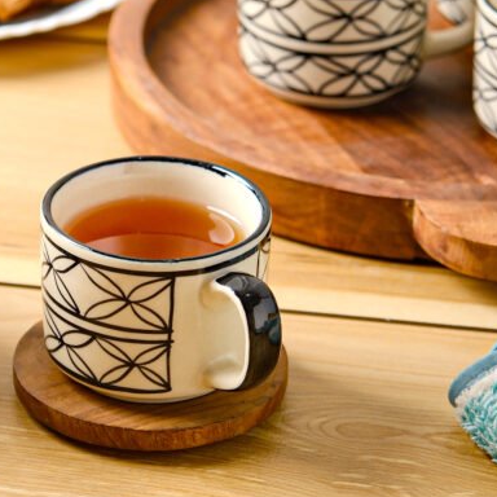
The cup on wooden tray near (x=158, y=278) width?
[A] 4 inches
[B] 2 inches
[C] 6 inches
A
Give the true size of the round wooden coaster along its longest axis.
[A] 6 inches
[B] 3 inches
B
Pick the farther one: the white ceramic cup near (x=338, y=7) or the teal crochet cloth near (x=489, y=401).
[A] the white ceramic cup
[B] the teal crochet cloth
A
